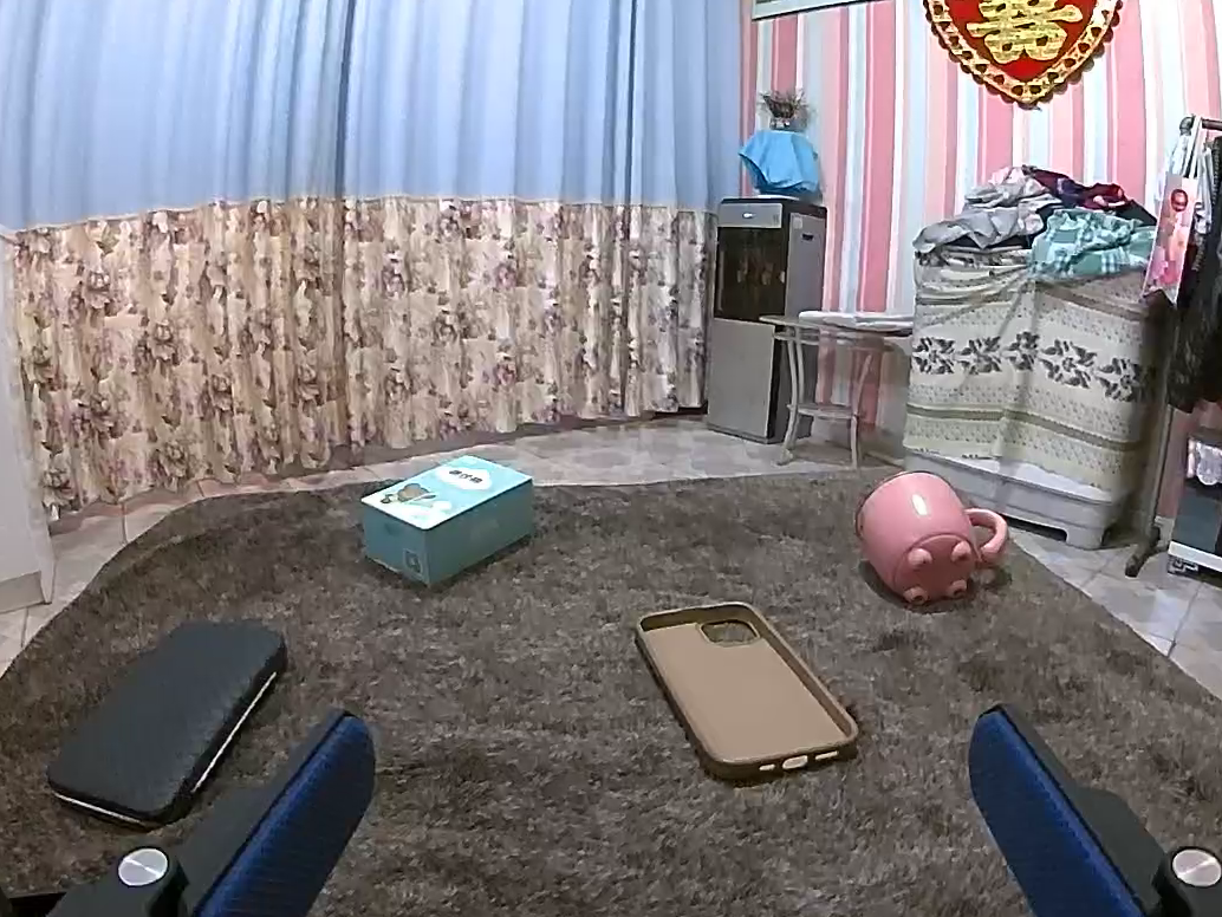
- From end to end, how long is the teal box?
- 130 mm.
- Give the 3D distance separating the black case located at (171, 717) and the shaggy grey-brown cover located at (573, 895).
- 215 mm.
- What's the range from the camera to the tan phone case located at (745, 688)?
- 366 mm.
